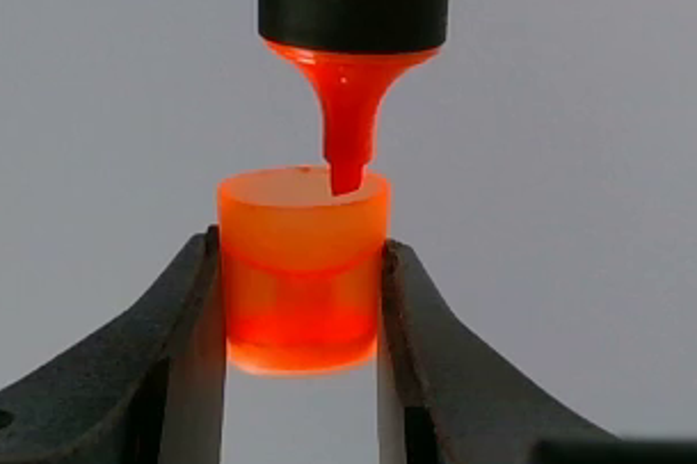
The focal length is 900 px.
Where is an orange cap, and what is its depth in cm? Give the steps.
Pixel: (300, 248)
Edge pixels: (303, 168), (303, 373)
Apparent size = 373 - 168 = 205 px
Actual size ≈ 3.3 cm
Depth = focal length × actual size / apparent size = 900 × 3.3 / 205 = 14.5 cm
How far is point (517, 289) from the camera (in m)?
0.63
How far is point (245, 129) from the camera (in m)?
0.66
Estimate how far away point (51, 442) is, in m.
0.07
